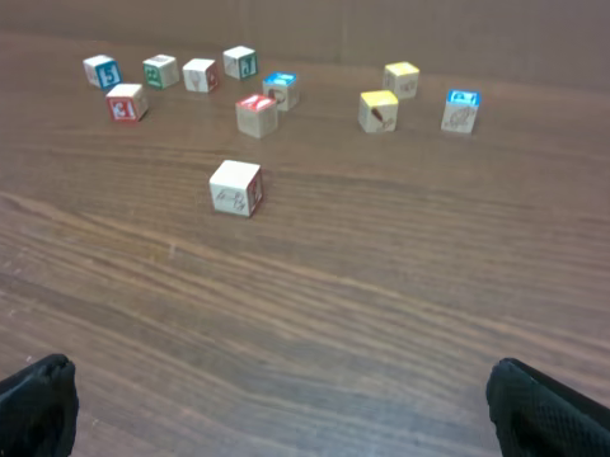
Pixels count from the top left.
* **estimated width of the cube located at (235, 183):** 4.1 centimeters
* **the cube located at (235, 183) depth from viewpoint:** 30.4 centimeters
